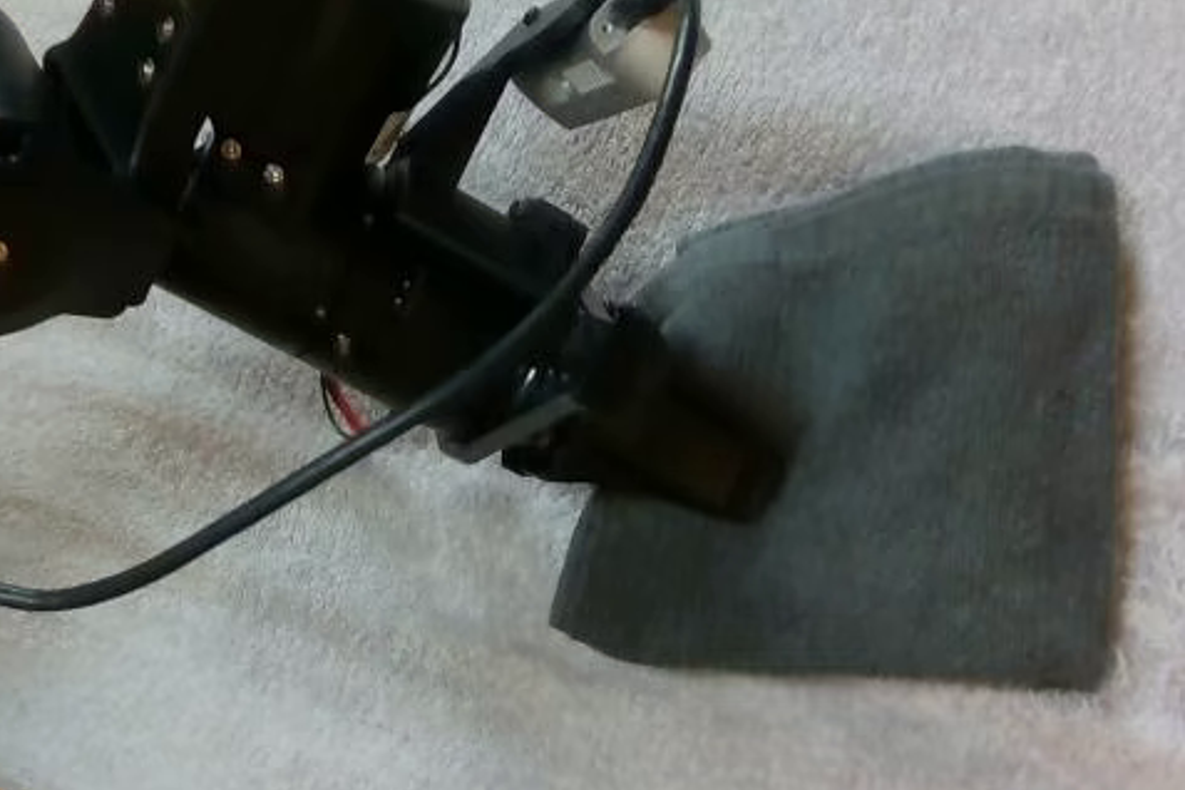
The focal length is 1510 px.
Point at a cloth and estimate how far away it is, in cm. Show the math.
Pixel: (912, 331)
Endpoints: (830, 672), (855, 191)
Apparent size = sqrt((855 - 830)**2 + (672 - 191)**2) = 482 px
Actual size ~ 14.7 cm
Distance = focal length * actual size / apparent size = 1510 * 14.7 / 482 = 46.1 cm
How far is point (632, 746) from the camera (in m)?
0.475
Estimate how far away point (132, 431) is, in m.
0.621
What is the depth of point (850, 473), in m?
0.450
